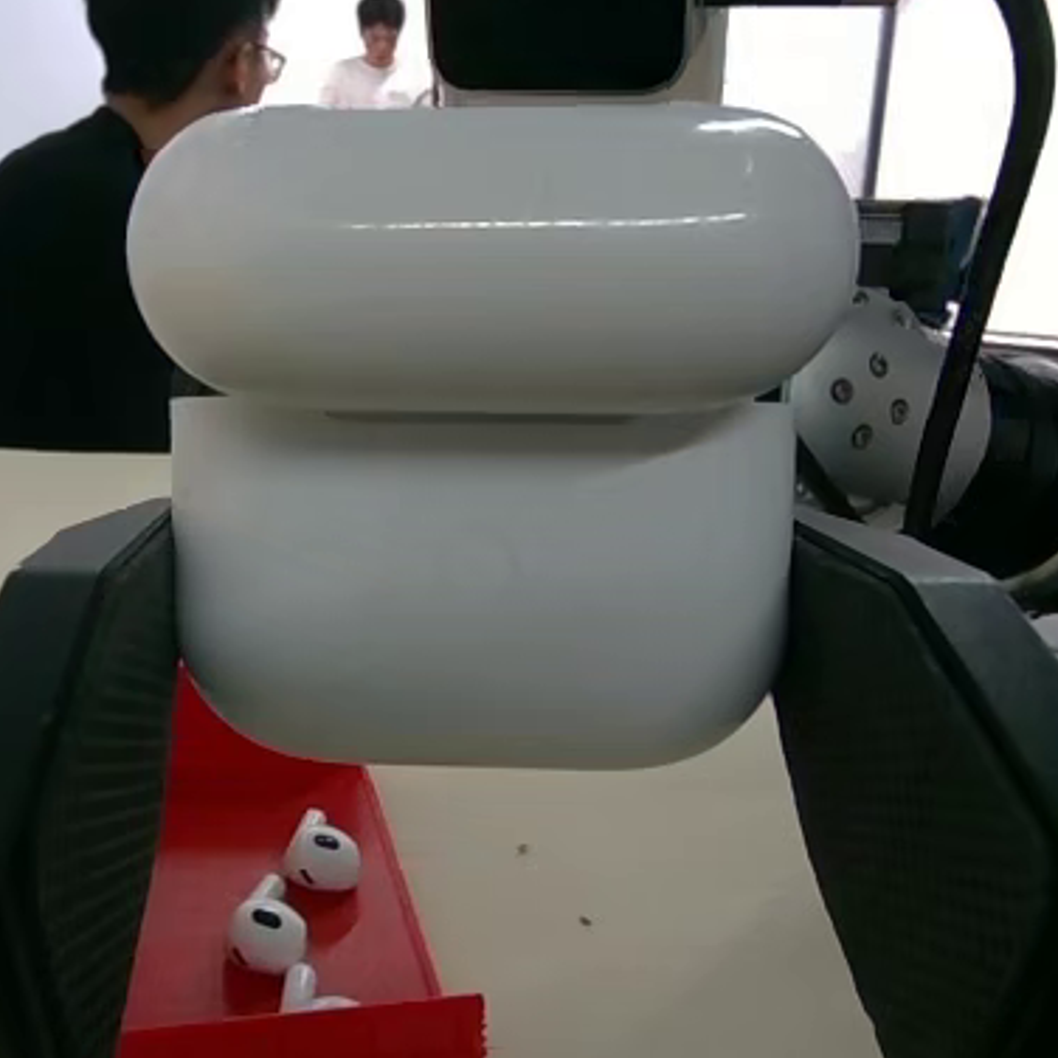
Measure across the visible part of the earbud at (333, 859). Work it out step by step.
Actual size ≈ 2.0 cm
Endpoints: (292, 839), (358, 872)
Size in the image = √((358 − 292)² + (872 − 839)²) = 74 px
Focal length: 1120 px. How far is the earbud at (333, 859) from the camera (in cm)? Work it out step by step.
Depth = focal length × actual size ÷ size in the image = 1120 × 2.0 ÷ 74 = 30.3 cm
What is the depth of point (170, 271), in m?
0.081
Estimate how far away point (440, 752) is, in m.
0.091
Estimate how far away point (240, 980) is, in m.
0.277
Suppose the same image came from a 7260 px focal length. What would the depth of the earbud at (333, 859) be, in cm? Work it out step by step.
Depth = focal length × actual size ÷ size in the image = 7260 × 2.0 ÷ 74 = 196.2 cm
